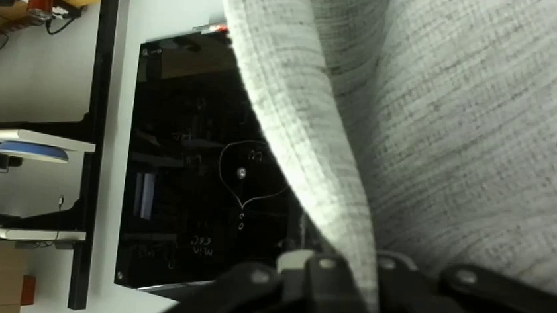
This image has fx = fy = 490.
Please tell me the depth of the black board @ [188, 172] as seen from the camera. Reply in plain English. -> That's 1.58 m.
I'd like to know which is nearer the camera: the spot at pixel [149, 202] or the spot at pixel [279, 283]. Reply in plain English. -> The spot at pixel [279, 283], I think.
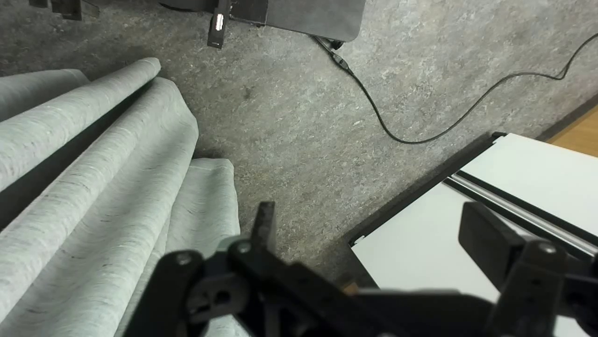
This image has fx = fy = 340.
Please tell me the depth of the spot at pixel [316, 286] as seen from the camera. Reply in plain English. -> That's 0.09 m.
